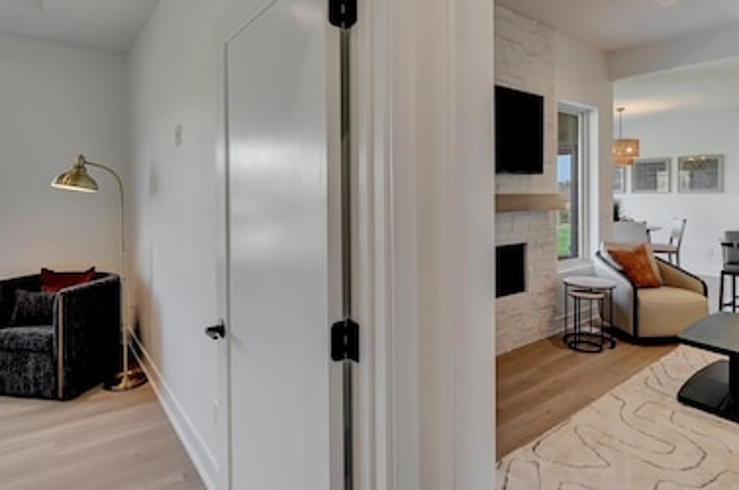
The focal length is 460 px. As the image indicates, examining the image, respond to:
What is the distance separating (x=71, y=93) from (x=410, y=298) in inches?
169

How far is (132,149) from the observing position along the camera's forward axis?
4.08 meters

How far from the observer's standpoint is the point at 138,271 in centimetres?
401

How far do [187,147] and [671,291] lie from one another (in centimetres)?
426

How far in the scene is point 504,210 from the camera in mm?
3545

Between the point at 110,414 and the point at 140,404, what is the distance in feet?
0.59

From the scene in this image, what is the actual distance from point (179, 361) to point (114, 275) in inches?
66.0

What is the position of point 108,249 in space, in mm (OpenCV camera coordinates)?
(-2450, 15, 4386)

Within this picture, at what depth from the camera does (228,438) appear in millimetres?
1727

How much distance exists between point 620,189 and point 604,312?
16.2 feet

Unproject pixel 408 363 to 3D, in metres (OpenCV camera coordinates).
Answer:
(0.09, 0.26, 1.05)

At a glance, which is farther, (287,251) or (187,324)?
(187,324)

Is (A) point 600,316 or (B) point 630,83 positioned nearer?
(A) point 600,316

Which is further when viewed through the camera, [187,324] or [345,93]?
[187,324]

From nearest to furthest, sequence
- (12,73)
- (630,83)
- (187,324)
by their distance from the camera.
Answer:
(187,324), (12,73), (630,83)

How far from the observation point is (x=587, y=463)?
2349mm

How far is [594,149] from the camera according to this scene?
14.9 ft

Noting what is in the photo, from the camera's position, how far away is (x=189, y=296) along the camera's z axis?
2573 millimetres

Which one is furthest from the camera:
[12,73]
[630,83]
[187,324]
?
[630,83]

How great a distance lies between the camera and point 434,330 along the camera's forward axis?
1087 millimetres

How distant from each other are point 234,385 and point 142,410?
1897 millimetres

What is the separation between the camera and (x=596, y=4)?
11.1 ft

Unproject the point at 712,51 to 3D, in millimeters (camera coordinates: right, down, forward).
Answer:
(3066, -1736, 3827)
